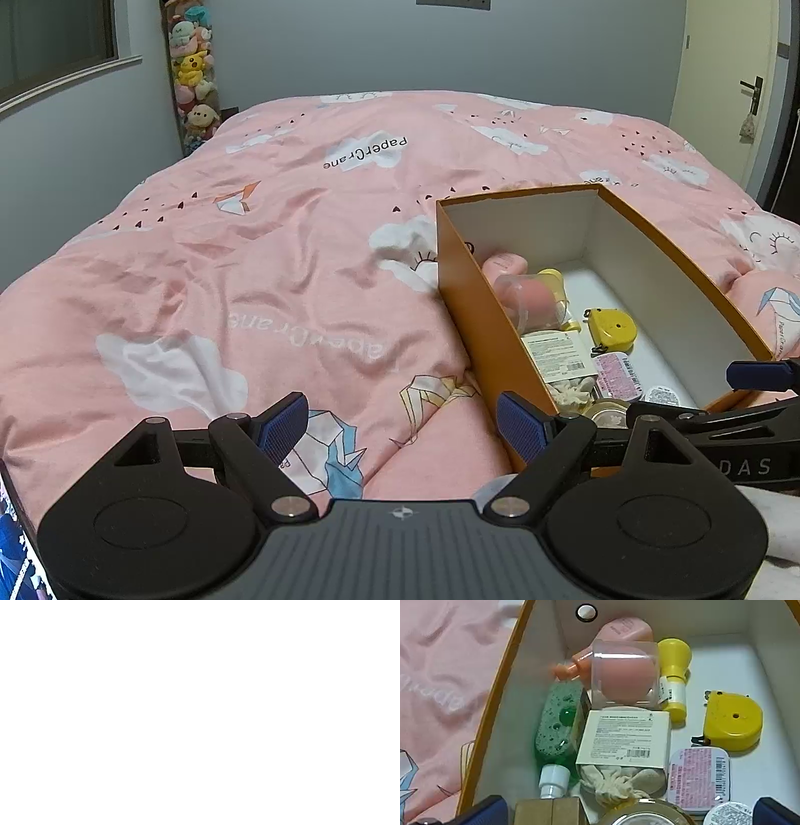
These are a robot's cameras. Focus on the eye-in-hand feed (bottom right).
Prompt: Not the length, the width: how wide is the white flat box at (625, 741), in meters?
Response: 0.067 meters.

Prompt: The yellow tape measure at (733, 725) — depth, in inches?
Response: 12.2 inches.

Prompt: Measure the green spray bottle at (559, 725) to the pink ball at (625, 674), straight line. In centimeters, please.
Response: 7.3 centimeters.

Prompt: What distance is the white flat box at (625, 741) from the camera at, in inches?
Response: 11.7 inches.

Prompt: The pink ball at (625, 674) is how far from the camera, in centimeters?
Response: 32.5 centimeters.

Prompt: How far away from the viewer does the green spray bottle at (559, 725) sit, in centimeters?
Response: 29.3 centimeters.

